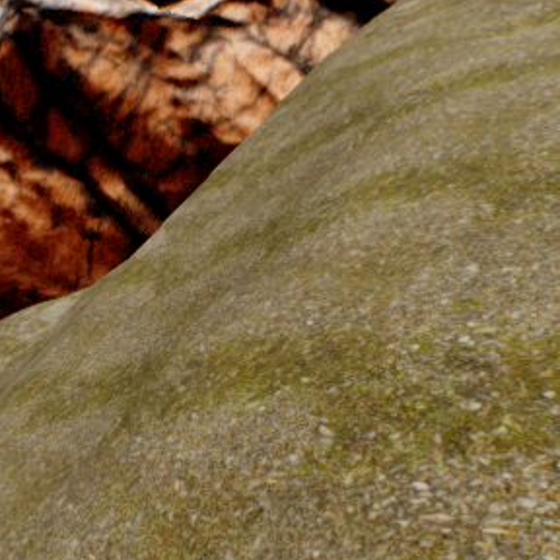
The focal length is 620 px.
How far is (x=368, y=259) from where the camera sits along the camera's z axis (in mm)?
6434

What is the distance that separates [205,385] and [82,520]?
1.67m

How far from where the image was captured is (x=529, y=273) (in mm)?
5067

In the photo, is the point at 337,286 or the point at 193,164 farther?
the point at 193,164

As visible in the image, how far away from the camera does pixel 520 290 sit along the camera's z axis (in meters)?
4.91

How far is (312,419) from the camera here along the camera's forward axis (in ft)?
14.9

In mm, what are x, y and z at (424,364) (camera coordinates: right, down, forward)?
(978, 613, 4572)

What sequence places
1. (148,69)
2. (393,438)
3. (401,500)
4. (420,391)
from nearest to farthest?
1. (401,500)
2. (393,438)
3. (420,391)
4. (148,69)

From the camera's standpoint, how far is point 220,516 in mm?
4070

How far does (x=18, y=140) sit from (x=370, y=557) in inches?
790

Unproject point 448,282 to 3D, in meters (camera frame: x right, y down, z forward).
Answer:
(1.32, 0.05, 5.42)

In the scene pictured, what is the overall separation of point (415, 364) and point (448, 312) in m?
0.65

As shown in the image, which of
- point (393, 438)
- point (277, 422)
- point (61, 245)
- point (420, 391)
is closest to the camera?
point (393, 438)

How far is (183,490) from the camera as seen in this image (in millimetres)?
4537

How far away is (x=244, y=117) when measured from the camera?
19113 millimetres

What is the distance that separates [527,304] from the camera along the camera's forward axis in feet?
15.4

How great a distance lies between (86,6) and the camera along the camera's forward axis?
63.1 feet

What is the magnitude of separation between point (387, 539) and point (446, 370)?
1.46m

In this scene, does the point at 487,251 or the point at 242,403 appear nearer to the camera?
the point at 242,403

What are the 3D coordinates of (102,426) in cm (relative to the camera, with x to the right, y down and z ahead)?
(-201, 166, 668)

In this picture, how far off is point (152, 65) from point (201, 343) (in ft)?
46.6

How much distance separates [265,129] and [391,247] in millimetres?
9444

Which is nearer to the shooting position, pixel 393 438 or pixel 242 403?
pixel 393 438
